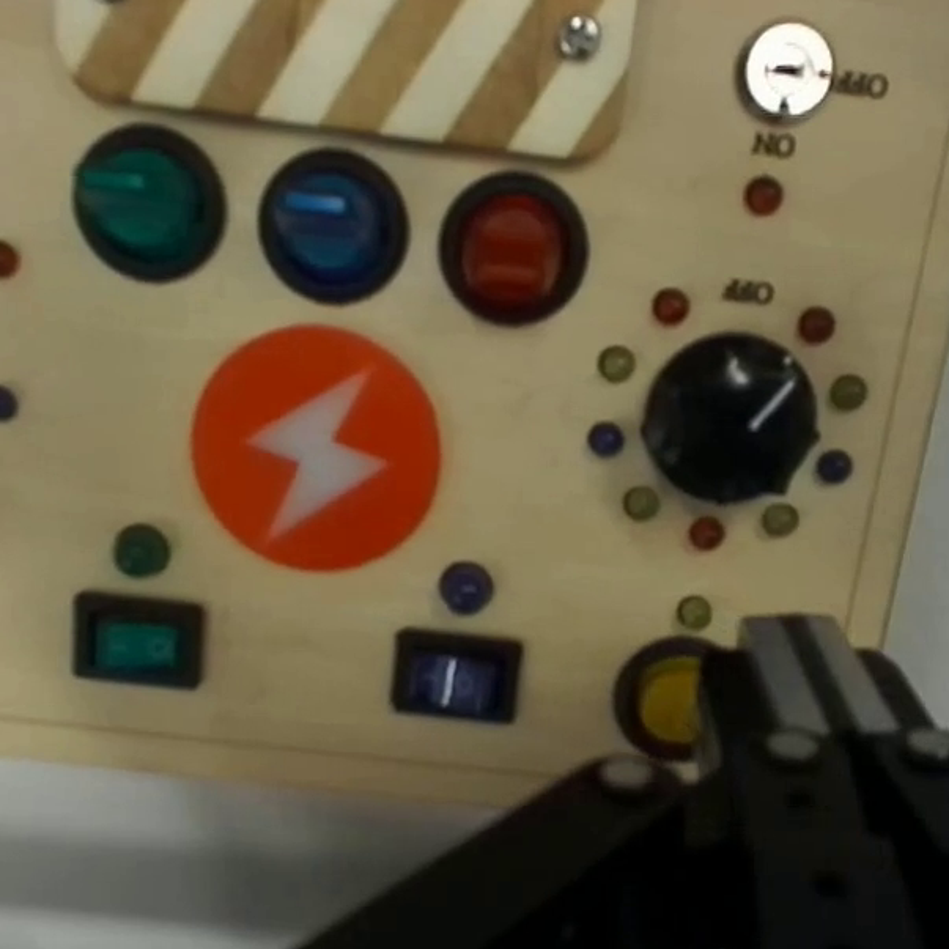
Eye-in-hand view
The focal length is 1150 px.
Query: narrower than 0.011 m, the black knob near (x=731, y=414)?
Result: no
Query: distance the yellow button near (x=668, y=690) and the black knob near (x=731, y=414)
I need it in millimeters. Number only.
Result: 49
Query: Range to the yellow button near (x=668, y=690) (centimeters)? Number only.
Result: 19
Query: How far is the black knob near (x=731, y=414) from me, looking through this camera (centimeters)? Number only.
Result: 16
